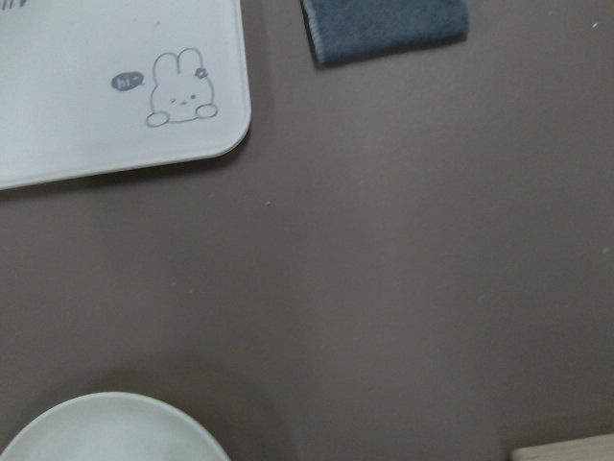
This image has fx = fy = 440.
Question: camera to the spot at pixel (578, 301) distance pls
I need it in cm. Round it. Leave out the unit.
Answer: 32

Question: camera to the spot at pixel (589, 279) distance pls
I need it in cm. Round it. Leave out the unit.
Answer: 32

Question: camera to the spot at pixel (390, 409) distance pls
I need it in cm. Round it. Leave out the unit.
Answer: 32

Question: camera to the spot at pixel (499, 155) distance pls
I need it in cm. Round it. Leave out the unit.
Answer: 34

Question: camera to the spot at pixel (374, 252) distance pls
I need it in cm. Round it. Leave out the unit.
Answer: 34

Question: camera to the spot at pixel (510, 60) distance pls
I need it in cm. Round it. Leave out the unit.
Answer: 35

